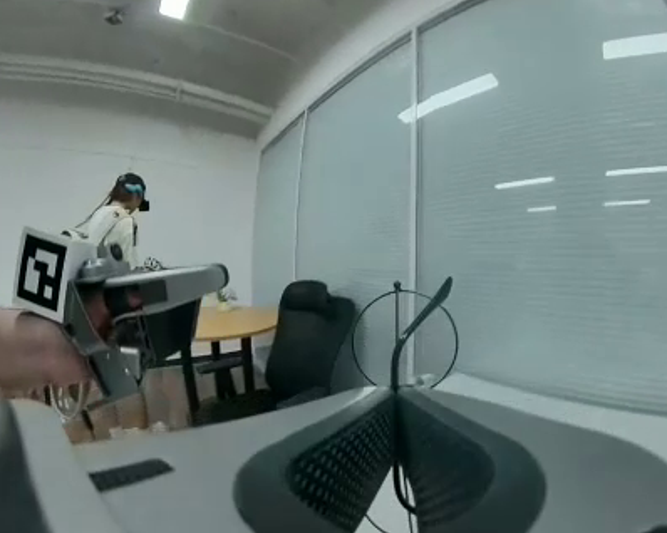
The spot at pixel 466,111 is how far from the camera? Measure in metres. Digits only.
0.781
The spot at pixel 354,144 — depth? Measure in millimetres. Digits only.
1342
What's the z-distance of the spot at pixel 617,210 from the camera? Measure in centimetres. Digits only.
39.4
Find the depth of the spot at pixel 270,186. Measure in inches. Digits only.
94.5
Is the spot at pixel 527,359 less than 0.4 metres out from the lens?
no
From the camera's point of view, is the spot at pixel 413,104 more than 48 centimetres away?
yes
